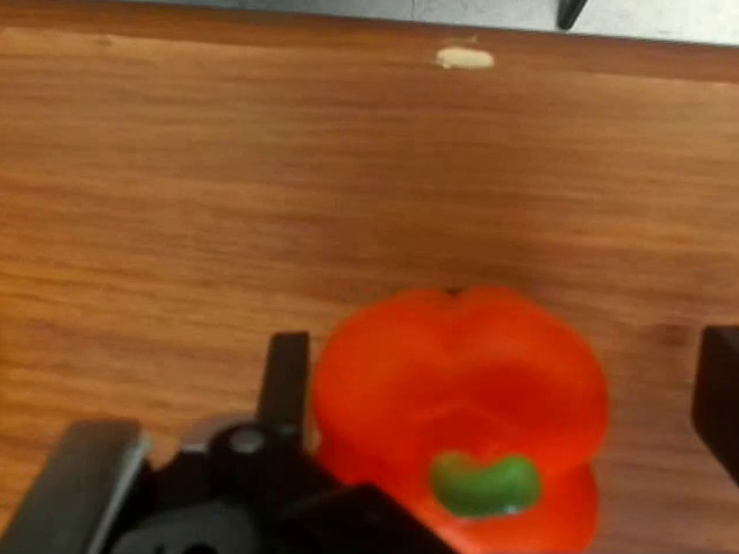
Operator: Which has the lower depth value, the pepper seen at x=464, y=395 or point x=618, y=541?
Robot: the pepper seen at x=464, y=395
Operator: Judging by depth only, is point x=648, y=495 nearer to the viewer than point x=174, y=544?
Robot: no
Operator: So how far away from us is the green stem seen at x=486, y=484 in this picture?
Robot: 5.1 inches
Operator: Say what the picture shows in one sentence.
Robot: A red pepper with a green stem sits on a brown wooden surface between the dark fingers of a gripper.
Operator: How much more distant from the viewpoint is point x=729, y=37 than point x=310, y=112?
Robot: 28.3 inches
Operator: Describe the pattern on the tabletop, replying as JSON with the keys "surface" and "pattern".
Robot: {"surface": "tabletop", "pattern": "wood grain"}
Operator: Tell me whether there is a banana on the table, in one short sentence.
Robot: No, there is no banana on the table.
